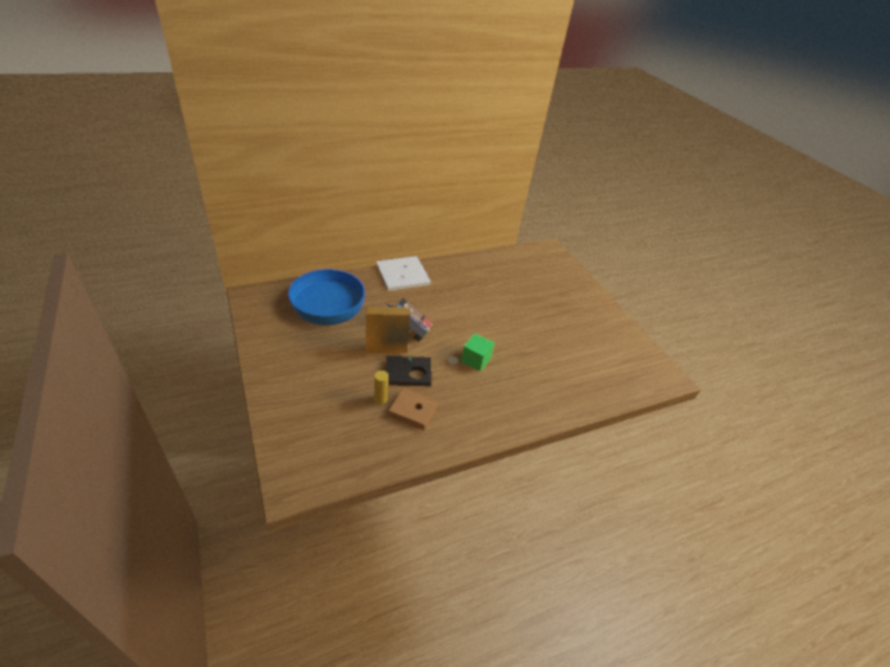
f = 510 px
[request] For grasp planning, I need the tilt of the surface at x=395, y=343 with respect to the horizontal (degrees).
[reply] about 90 degrees
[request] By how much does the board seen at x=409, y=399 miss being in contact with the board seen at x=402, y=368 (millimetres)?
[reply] about 16 mm
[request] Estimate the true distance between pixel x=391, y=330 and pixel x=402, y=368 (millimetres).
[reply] about 72 mm
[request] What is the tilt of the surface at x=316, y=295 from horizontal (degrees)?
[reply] about 0 degrees
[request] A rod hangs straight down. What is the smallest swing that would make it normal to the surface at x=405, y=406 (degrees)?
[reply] about 0 degrees
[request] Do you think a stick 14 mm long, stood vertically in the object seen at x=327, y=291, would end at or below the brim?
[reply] yes
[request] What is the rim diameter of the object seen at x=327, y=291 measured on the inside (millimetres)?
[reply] about 142 mm
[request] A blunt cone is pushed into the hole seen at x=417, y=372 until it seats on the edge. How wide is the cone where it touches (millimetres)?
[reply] about 31 mm
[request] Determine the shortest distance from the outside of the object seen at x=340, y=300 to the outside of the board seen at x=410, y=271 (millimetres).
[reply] about 58 mm
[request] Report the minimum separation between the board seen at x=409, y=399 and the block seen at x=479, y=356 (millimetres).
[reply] about 115 mm
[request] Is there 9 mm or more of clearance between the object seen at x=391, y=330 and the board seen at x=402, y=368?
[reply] yes
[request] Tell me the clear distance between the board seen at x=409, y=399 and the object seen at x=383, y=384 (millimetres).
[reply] about 17 mm
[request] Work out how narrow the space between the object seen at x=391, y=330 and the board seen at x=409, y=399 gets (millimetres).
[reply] about 95 mm
